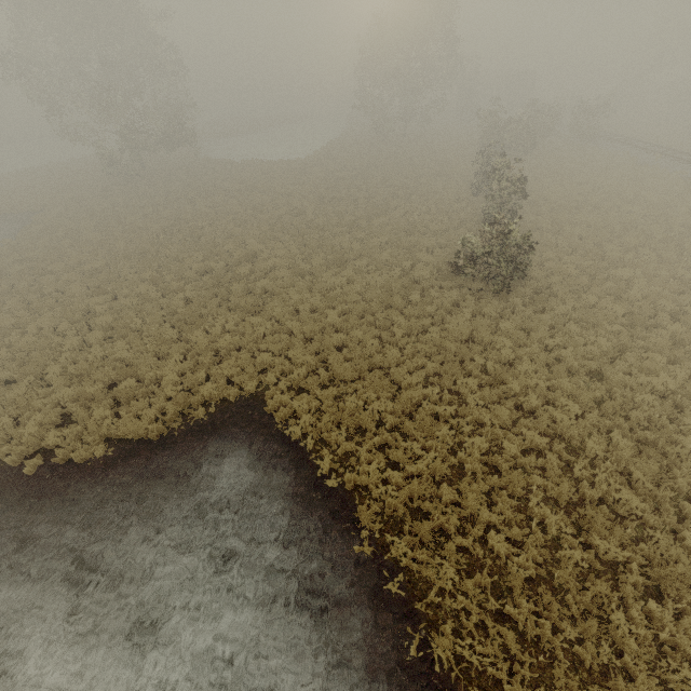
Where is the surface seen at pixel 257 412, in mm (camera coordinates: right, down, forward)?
(-2758, 2115, 10828)

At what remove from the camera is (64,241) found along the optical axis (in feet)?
72.1

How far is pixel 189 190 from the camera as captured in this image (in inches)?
1193

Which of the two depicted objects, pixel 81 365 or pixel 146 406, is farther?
pixel 81 365

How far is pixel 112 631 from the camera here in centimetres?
690

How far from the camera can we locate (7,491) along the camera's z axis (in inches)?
365

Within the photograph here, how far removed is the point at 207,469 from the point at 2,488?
553 cm

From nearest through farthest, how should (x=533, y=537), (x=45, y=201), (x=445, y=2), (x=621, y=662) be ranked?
(x=621, y=662)
(x=533, y=537)
(x=45, y=201)
(x=445, y=2)

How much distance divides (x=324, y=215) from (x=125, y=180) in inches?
936

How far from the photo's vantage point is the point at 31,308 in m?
16.8

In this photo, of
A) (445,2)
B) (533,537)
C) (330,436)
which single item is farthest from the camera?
(445,2)

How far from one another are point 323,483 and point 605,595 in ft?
20.2

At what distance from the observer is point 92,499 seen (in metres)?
8.98

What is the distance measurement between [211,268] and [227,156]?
112 feet

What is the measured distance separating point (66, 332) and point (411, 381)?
14217mm

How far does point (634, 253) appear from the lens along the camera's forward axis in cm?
1650

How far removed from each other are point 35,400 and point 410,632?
1284 centimetres

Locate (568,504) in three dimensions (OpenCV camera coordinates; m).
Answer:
(5.20, 3.71, 8.05)

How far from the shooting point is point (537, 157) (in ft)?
107

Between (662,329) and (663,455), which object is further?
(662,329)

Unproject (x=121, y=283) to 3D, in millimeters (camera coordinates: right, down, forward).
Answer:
(-11206, -3105, 17281)

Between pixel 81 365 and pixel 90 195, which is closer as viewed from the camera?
pixel 81 365

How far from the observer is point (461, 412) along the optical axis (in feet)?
33.0
